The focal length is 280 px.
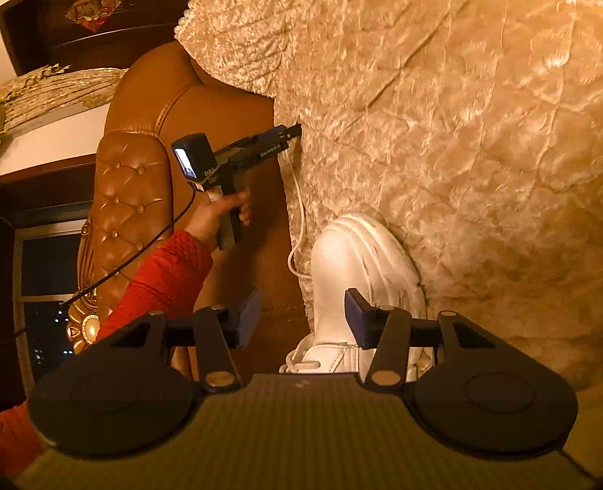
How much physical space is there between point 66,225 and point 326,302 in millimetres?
2180

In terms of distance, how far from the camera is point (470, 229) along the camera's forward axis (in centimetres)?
15.8

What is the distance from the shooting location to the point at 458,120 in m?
0.152

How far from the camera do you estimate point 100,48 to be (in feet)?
3.910

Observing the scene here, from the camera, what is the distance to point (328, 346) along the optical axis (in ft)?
0.661

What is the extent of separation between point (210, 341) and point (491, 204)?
0.161 meters

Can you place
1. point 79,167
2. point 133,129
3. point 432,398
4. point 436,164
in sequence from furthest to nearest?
point 79,167 → point 133,129 → point 436,164 → point 432,398

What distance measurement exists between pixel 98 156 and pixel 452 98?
877mm

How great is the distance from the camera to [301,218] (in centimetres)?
45.5

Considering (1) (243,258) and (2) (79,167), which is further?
(2) (79,167)

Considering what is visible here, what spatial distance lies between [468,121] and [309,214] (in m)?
0.297

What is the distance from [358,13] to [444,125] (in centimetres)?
16.8

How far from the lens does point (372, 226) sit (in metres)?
0.219

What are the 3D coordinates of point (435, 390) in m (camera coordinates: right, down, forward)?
(0.029, 0.034, 0.052)

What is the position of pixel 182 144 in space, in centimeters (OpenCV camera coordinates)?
(-15.7, -12.0, 32.1)

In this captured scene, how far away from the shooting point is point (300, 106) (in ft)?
1.320

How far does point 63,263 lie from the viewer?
1.525 metres

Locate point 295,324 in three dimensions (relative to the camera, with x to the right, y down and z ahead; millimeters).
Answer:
(-18, 149, 477)

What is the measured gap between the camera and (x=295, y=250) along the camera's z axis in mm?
481

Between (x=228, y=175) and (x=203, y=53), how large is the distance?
0.371 m

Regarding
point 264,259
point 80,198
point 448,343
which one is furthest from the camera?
point 80,198

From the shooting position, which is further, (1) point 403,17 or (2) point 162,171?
(2) point 162,171

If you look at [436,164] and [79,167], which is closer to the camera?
[436,164]
